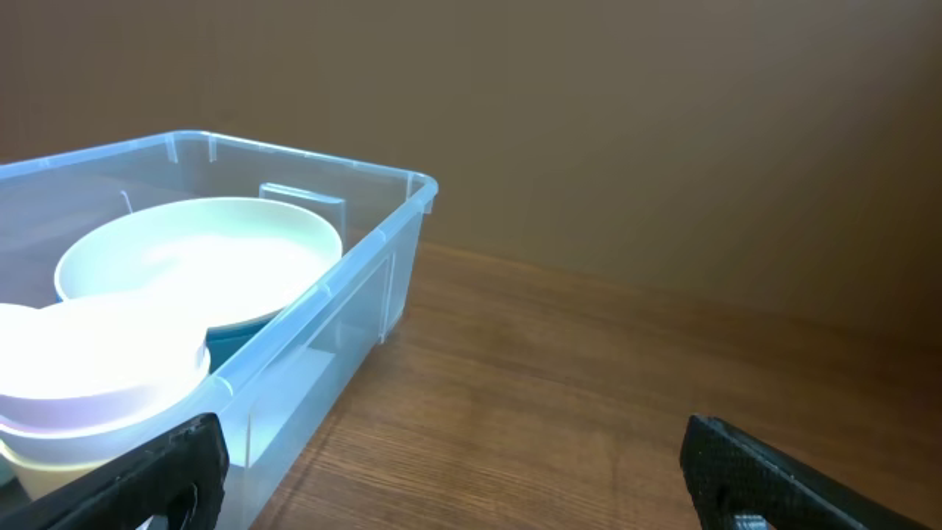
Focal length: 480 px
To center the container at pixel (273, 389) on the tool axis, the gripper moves 9 cm to the left and 7 cm down.
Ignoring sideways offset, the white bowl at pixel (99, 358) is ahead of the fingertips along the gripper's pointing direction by 7 cm.
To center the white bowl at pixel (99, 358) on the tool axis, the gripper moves 13 cm to the left and 3 cm down.
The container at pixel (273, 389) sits 15 cm from the gripper's fingertips.
